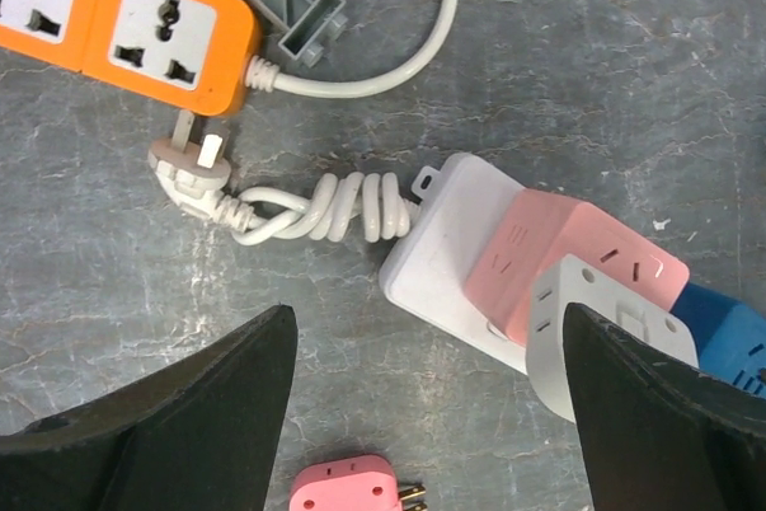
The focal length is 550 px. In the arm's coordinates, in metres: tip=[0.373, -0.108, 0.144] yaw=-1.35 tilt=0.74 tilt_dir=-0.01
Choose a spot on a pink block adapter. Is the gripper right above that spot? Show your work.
Pink block adapter: pixel (572, 248)
Spot straight below the gripper: (376, 242)
Gap right in the image ≈ 0.063 m
Gap up in the image ≈ 0.010 m
Image right, in the arm's axes = (cos(yaw), sin(yaw)) = (cos(-1.35), sin(-1.35)) = (0.219, -0.976)
Image up, in the arm's axes = (-sin(yaw), cos(yaw)) = (0.976, 0.219)
Move = gap right × image right + gap up × image up = 0.063 × (0.219, -0.976) + 0.010 × (0.976, 0.219) = (0.024, -0.059) m
Target = tip + move = (0.373, -0.108) + (0.024, -0.059) = (0.397, -0.167) m
Length of the move = √(0.024² + (-0.059)²) = 0.064 m
Lined up (within 0.02 m)? 0.064 ≥ 0.02, so no
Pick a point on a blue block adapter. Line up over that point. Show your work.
Blue block adapter: pixel (743, 343)
Spot straight below the gripper: (376, 242)
Gap right in the image ≈ 0.143 m
Gap up in the image ≈ -0.034 m
Image right, in the arm's axes = (cos(yaw), sin(yaw)) = (cos(-1.35), sin(-1.35)) = (0.219, -0.976)
Image up, in the arm's axes = (-sin(yaw), cos(yaw)) = (0.976, 0.219)
Move = gap right × image right + gap up × image up = 0.143 × (0.219, -0.976) + (-0.034) × (0.976, 0.219) = (-0.002, -0.147) m
Target = tip + move = (0.373, -0.108) + (-0.002, -0.147) = (0.371, -0.255) m
Length of the move = √((-0.002)² + (-0.147)²) = 0.147 m
Lined up already (within 0.02 m)? 0.147 ≥ 0.02, so no
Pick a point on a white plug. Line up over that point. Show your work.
White plug: pixel (191, 174)
Spot straight below the gripper: (376, 242)
Gap right in the image ≈ -0.079 m
Gap up in the image ≈ 0.037 m
Image right, in the arm's axes = (cos(yaw), sin(yaw)) = (cos(-1.35), sin(-1.35)) = (0.219, -0.976)
Image up, in the arm's axes = (-sin(yaw), cos(yaw)) = (0.976, 0.219)
Move = gap right × image right + gap up × image up = -0.079 × (0.219, -0.976) + 0.037 × (0.976, 0.219) = (0.019, 0.085) m
Target = tip + move = (0.373, -0.108) + (0.019, 0.085) = (0.392, -0.023) m
Length of the move = √(0.019² + 0.085²) = 0.087 m
Lined up already (within 0.02 m)? 0.087 ≥ 0.02, so no
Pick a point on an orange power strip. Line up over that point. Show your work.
Orange power strip: pixel (78, 6)
Spot straight below the gripper: (376, 242)
Gap right in the image ≈ -0.114 m
Gap up in the image ≈ 0.100 m
Image right, in the arm's axes = (cos(yaw), sin(yaw)) = (cos(-1.35), sin(-1.35)) = (0.219, -0.976)
Image up, in the arm's axes = (-sin(yaw), cos(yaw)) = (0.976, 0.219)
Move = gap right × image right + gap up × image up = -0.114 × (0.219, -0.976) + 0.100 × (0.976, 0.219) = (0.073, 0.133) m
Target = tip + move = (0.373, -0.108) + (0.073, 0.133) = (0.446, 0.025) m
Length of the move = √(0.073² + 0.133²) = 0.152 m
Lined up already (within 0.02 m)? 0.152 ≥ 0.02, so no
